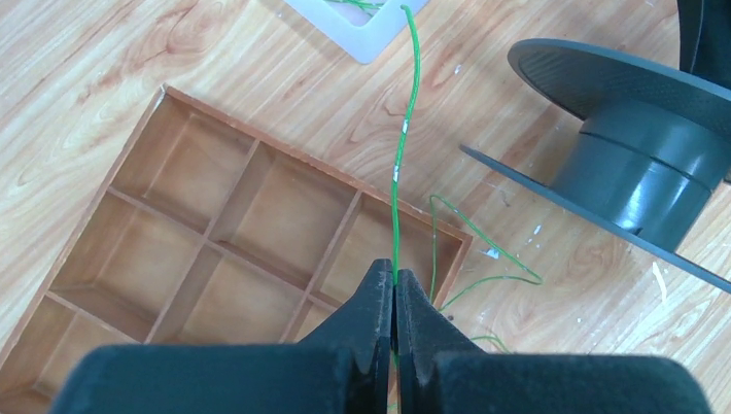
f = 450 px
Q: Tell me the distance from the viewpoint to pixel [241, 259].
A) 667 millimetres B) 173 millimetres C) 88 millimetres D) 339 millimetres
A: D
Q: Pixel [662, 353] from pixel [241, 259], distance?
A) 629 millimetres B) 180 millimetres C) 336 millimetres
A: C
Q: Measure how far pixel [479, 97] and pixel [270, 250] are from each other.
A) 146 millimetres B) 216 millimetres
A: B
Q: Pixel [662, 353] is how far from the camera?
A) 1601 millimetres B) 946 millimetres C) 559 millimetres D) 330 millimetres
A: D
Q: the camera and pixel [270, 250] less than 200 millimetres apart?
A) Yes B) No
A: B
